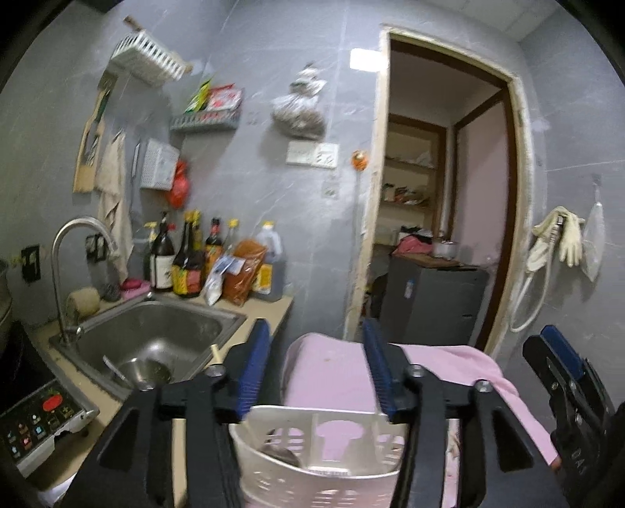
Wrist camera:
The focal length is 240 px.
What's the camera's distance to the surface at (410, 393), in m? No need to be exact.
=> 0.07 m
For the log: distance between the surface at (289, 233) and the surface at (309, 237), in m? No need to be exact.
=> 0.07 m
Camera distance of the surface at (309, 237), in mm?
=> 819 mm
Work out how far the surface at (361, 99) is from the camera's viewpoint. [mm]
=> 716 mm
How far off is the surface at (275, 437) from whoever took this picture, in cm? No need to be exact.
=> 19 cm
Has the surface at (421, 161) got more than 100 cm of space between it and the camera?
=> yes
